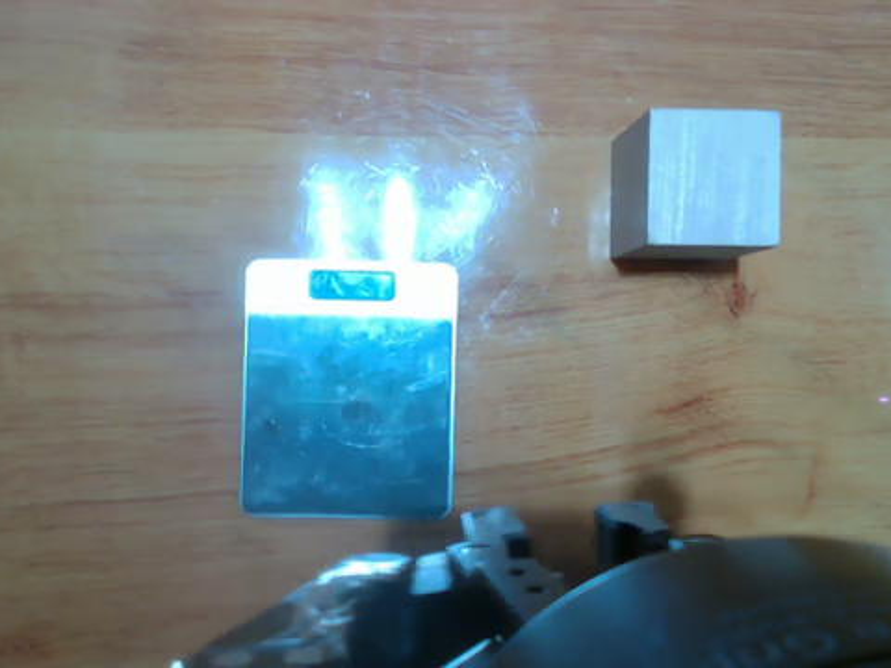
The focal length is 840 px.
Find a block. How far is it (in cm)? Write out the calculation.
Position in the image: (695, 156)
Endpoints: (611, 184), (780, 184)
Size in pixels = 780 - 611 = 169 px
Real size ≈ 7.7 cm
Distance = focal length · real size / size in pixels = 840 · 7.7 / 169 = 38.3 cm
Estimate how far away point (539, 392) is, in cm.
42.7
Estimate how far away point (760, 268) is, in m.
0.43
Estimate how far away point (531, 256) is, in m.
0.43
